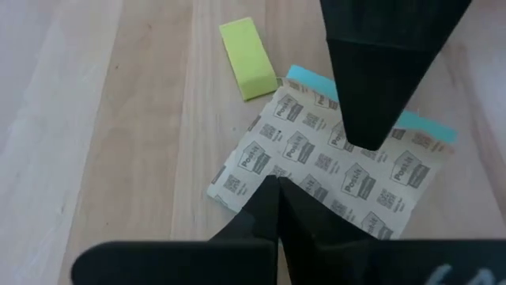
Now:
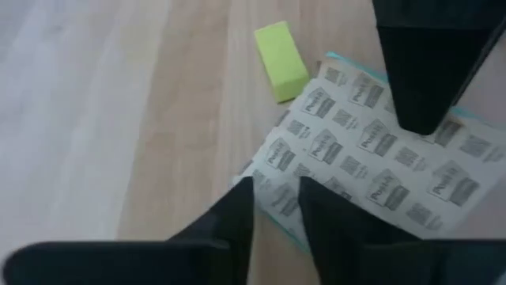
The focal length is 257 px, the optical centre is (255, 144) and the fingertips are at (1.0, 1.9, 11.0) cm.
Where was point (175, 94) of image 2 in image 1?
[132, 88]
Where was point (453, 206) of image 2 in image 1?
[411, 189]
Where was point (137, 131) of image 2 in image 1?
[89, 126]
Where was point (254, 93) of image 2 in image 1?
[220, 88]
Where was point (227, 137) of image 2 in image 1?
[190, 135]
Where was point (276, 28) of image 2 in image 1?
[242, 24]
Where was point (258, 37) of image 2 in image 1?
[223, 32]
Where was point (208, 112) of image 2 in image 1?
[169, 108]
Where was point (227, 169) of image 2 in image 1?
[190, 168]
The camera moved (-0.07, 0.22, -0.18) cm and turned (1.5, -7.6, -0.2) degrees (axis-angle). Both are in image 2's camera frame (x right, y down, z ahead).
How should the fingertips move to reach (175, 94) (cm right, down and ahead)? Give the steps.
Same point in image 1: (132, 88)
Lens distortion: small
Corrected for the turn = (132, 88) rotated by (-1.5, 7.6, 0.2) degrees = (172, 97)
Parallax in x = 172 − 175 = -3 px, too small to triangulate
Depth ≈ 14.0 cm
Right of the camera = (x − centre x) × depth ÷ focal length = (175 − 255) × 14.0 ÷ 257 = -4.4 cm
Down from the camera = (y − centre y) × depth ÷ focal length = (94 − 144) × 14.0 ÷ 257 = -2.7 cm
Offset = (right, down, depth) − fingertips = (-4.4, -2.7, 14.0) − (1.0, 1.9, 11.0) = (-5.4, -4.6, 3.0) cm
Is that point where the fingertips would close? no
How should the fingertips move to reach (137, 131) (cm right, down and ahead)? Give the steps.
Same point in image 1: (89, 126)
Lens distortion: small
Corrected for the turn = (89, 126) rotated by (-1.5, 7.6, 0.2) degrees = (134, 133)
Parallax in x = 134 − 137 = -3 px, too small to triangulate
Depth ≈ 13.6 cm
Right of the camera = (x − centre x) × depth ÷ focal length = (137 − 255) × 13.6 ÷ 257 = -6.2 cm
Down from the camera = (y − centre y) × depth ÷ focal length = (131 − 144) × 13.6 ÷ 257 = -0.7 cm
Offset = (right, down, depth) − fingertips = (-6.2, -0.7, 13.6) − (1.0, 1.9, 11.0) = (-7.2, -2.6, 2.6) cm
Is that point where the fingertips would close? no
